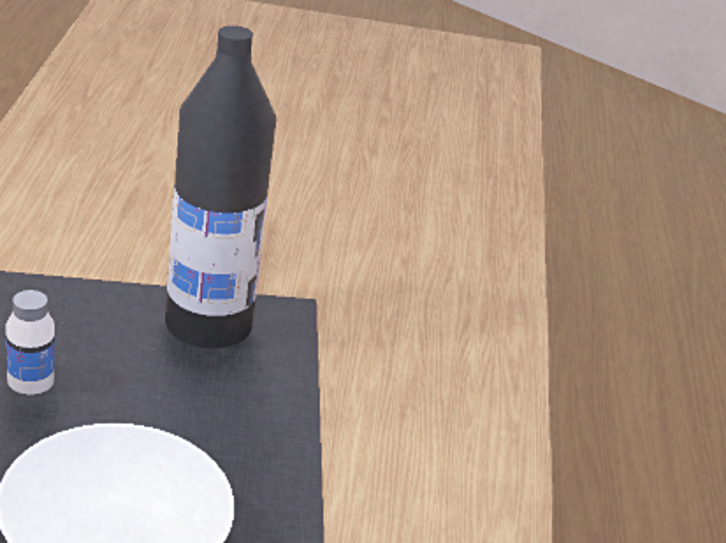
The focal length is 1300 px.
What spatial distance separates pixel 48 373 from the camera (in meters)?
1.161

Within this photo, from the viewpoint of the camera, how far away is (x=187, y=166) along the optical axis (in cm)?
116.2

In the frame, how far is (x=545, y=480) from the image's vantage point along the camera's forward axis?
117.3cm

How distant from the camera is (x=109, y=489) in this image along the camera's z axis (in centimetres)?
105.8

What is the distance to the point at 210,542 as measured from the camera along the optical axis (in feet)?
3.285

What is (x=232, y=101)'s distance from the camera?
44.48 inches

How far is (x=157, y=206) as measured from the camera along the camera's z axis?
146.9cm
